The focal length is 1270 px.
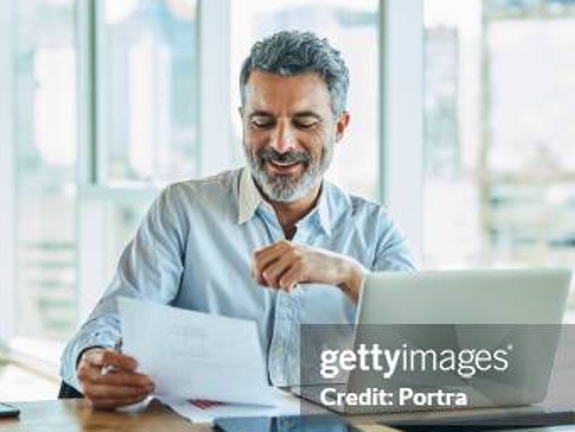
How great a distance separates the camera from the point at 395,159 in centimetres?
439

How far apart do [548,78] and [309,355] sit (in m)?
4.64

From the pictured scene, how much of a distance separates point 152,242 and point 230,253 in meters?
0.17

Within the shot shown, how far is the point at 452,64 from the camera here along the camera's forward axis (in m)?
4.95

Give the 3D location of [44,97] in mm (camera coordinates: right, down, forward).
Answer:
(-1552, -761, 8059)

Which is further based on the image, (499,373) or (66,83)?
(66,83)

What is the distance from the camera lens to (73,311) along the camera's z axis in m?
7.51

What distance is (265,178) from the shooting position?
275cm

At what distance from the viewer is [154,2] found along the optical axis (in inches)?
263

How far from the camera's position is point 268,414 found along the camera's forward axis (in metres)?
2.20

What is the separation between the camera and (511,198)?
9.69 m

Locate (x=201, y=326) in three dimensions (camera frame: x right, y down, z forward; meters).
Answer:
(-0.14, 0.19, 2.12)

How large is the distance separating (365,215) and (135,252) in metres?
0.54

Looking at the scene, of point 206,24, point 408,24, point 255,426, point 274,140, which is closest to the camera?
point 255,426

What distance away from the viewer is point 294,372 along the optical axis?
2.75 metres

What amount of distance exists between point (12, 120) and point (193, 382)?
6.63 m

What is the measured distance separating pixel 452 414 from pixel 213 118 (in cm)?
348

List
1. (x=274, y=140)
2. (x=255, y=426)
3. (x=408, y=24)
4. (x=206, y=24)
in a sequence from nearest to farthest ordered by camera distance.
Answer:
1. (x=255, y=426)
2. (x=274, y=140)
3. (x=408, y=24)
4. (x=206, y=24)

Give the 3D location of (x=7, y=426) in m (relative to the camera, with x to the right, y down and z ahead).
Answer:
(-0.47, 0.35, 2.09)

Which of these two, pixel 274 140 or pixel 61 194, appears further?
pixel 61 194

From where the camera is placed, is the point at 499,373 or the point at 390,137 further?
the point at 390,137

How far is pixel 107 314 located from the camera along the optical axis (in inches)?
99.2

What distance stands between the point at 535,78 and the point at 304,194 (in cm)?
476
